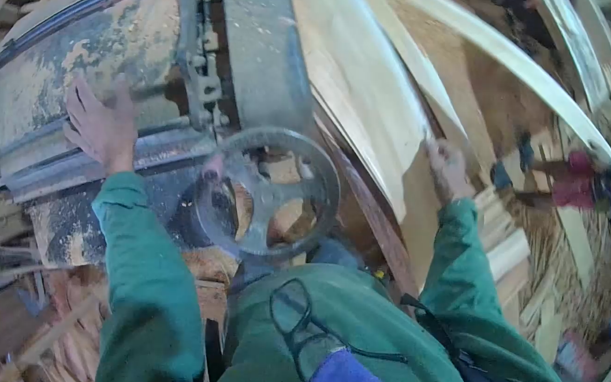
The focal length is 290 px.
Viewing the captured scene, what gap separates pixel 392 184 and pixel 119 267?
0.494m

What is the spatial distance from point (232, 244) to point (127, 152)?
21.5 centimetres

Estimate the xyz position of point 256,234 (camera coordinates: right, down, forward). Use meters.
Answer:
(-0.079, 0.070, 0.456)

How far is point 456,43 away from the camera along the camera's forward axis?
4.053 feet

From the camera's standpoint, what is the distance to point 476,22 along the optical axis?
857 mm

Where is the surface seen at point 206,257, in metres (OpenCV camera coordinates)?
(-0.442, 0.296, 1.198)

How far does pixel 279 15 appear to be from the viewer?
0.401m

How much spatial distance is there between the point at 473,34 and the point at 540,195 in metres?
1.274

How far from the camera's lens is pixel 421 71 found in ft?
4.059

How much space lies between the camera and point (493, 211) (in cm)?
111.4

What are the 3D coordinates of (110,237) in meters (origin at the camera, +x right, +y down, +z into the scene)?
(-0.261, 0.061, 0.315)

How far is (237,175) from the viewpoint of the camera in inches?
16.27

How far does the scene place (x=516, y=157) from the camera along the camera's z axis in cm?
144.0

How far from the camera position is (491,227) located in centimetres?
110.7

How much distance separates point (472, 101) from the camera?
1.333 meters
